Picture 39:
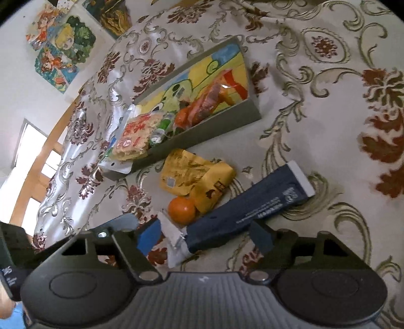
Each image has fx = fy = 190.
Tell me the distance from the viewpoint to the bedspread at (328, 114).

15.9 centimeters.

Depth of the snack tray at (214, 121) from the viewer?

22.5 centimeters.

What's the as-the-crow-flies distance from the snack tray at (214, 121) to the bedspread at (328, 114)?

13.5 centimeters.

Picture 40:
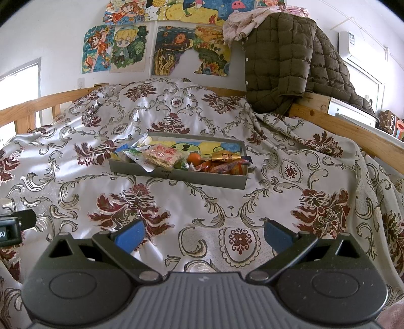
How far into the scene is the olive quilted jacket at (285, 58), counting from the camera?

69.8 centimeters.

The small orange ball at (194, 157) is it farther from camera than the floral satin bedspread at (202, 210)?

Yes.

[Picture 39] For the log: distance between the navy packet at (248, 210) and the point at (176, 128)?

14.8 centimeters.

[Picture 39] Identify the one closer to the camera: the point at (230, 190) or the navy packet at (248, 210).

The navy packet at (248, 210).

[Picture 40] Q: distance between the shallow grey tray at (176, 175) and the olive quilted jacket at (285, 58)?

75.9 centimeters.

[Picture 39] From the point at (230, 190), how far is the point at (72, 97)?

138.8 centimeters.

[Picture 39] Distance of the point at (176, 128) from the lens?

25.0 centimeters.

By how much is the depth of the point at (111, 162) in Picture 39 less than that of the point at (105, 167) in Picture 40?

14.8 centimeters.

